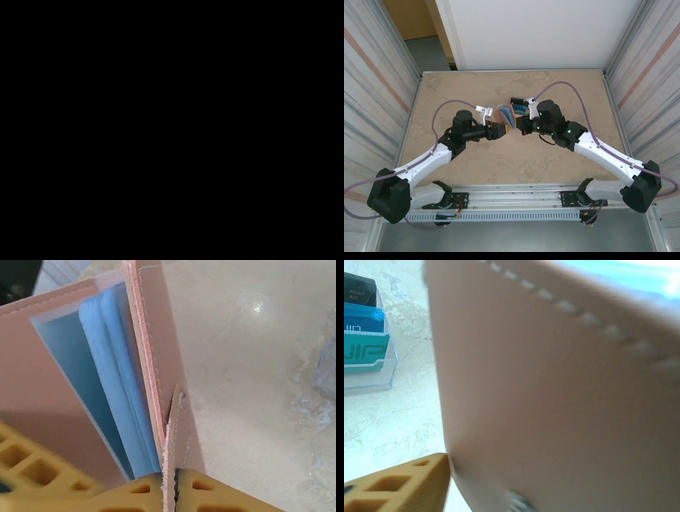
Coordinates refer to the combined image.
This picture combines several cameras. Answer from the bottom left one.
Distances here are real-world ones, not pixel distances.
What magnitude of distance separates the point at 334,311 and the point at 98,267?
0.455 meters

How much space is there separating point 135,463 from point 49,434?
0.181 ft

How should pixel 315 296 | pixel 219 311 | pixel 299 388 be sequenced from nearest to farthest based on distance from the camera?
pixel 299 388 < pixel 315 296 < pixel 219 311

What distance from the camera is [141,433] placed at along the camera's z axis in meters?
0.102

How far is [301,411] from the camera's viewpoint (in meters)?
0.327

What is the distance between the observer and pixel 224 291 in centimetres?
44.6

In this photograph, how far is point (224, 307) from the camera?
1.422 feet

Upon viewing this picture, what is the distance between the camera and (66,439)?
147 mm

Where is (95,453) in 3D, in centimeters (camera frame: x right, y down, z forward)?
(-3.5, 3.3, 15.6)

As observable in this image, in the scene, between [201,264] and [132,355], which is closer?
[132,355]

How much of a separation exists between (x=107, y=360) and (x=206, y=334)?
34.5cm

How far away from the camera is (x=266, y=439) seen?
33.1 cm

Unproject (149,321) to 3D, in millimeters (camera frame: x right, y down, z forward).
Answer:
(-5, -18, 88)

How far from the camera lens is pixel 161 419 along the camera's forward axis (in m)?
0.089

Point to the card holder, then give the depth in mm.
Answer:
[19, 382], 131 mm

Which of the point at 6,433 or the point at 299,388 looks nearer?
the point at 6,433

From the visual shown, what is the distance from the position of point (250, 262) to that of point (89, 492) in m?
0.424

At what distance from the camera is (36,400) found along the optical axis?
0.136 m
